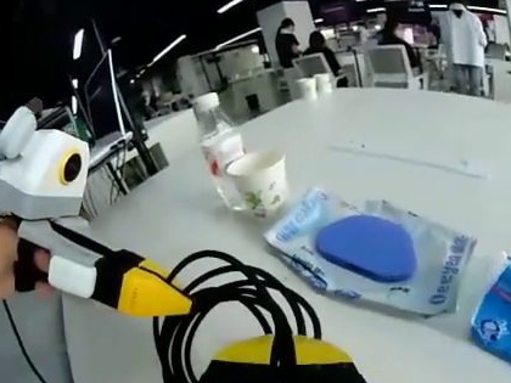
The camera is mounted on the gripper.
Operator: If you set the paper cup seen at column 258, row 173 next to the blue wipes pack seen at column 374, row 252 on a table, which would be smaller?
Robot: the paper cup
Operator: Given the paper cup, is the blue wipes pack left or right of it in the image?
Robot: right
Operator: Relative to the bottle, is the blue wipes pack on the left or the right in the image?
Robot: right
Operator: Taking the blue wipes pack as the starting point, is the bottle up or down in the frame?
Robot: up
